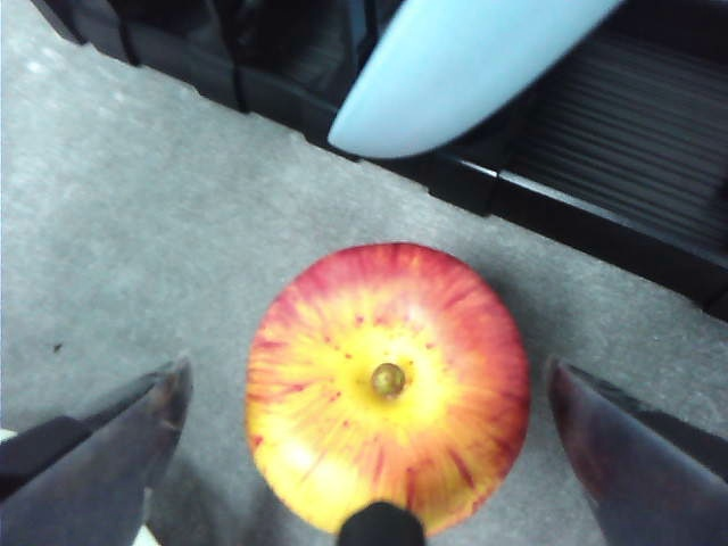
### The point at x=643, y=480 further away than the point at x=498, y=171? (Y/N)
N

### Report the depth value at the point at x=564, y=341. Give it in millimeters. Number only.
168

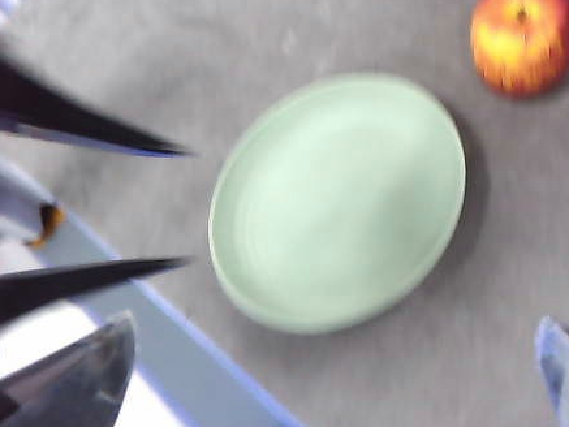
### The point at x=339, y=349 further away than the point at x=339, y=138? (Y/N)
N

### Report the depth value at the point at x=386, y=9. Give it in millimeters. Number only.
510

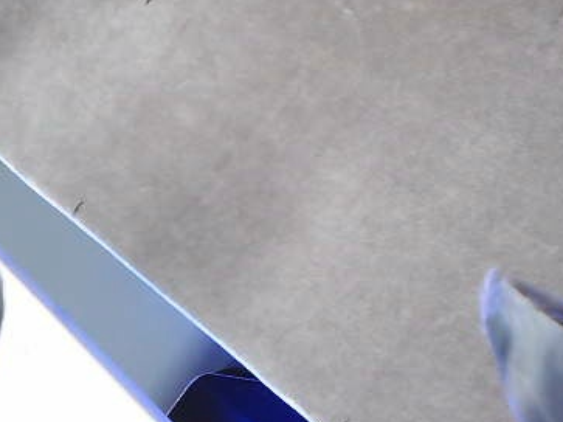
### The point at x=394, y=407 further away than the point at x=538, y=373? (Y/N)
Y

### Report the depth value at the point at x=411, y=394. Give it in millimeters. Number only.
344

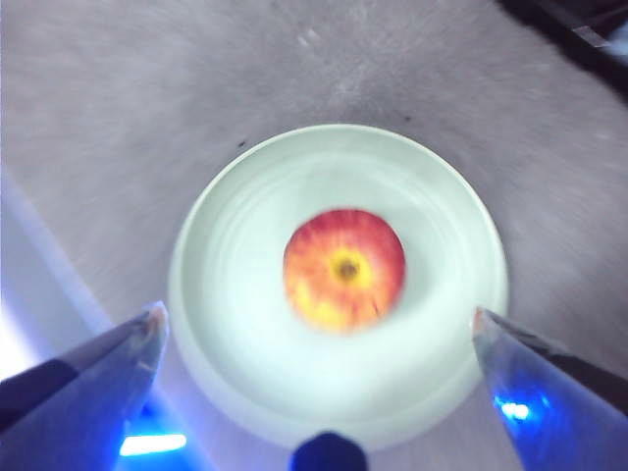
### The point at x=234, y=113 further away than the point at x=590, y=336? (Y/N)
Y

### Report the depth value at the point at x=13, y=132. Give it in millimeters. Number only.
337

